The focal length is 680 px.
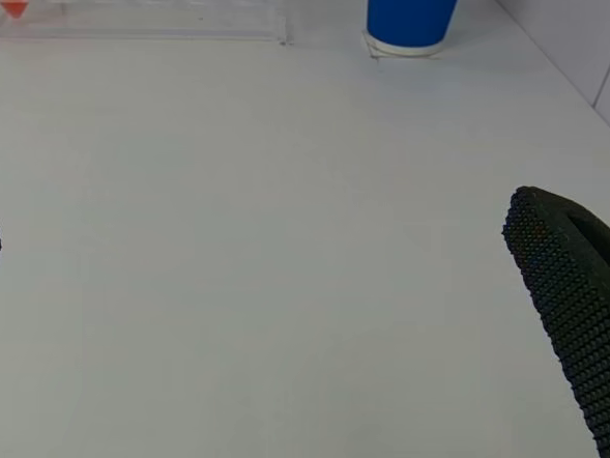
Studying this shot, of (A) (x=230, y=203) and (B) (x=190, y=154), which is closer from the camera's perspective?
(A) (x=230, y=203)

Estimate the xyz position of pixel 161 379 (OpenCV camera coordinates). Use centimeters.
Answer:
(-5.7, 6.0, 26.2)

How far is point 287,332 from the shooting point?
29.1 centimetres

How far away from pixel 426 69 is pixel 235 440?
13.56 inches

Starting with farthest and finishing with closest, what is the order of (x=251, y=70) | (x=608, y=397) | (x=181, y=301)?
(x=251, y=70) → (x=181, y=301) → (x=608, y=397)

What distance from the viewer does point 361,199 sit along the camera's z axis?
373mm

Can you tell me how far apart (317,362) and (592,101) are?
30.9 centimetres

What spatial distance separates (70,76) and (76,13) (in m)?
0.09

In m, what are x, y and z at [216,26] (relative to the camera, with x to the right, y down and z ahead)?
(-0.069, -0.157, 0.523)

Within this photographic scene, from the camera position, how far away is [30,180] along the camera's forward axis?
0.35 metres

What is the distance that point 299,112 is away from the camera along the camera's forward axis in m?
0.44

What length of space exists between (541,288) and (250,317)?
0.19 m

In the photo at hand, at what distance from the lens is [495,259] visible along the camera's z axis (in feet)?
1.13

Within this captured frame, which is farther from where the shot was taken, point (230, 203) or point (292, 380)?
point (230, 203)

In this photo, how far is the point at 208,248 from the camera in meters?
0.33

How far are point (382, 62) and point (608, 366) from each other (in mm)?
435

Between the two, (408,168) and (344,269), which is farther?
(408,168)

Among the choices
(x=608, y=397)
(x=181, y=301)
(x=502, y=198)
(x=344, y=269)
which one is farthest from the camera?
(x=502, y=198)

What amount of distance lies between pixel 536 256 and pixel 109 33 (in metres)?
0.46

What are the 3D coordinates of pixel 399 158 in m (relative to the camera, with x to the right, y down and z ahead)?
(0.053, -0.041, 0.409)

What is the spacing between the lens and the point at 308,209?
360 millimetres

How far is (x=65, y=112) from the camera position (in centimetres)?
41.6

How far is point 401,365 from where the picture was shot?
0.28 metres
